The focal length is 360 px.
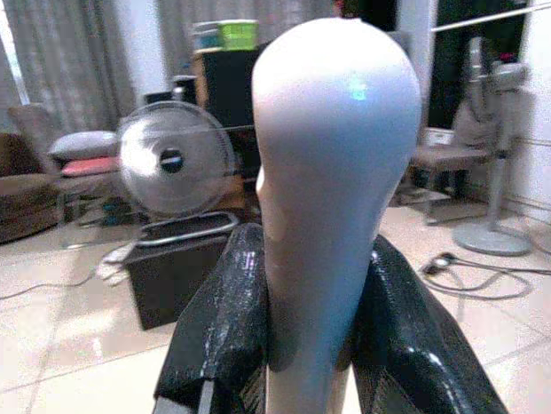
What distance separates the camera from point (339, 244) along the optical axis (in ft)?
0.189

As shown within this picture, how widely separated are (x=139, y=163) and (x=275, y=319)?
4.179 ft

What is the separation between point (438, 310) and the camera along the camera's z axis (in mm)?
63

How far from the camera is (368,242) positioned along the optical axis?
5.9 centimetres

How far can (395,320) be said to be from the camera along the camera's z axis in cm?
6.0

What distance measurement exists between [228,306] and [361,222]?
0.085 feet

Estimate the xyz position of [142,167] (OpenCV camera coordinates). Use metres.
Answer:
(-0.458, -0.136, 1.244)

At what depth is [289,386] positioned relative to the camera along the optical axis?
3.13 inches

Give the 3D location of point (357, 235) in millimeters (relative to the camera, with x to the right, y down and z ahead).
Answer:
(13, 5, 57)

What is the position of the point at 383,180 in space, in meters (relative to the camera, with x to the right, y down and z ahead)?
(0.018, -0.004, 0.060)

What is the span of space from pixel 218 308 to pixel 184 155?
1.270 meters

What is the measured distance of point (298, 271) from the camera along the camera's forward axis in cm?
6.1

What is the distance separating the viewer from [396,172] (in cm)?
6.1

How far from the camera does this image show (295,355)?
0.072 meters

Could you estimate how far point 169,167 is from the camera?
1.250 m

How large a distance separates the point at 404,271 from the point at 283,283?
2.4cm
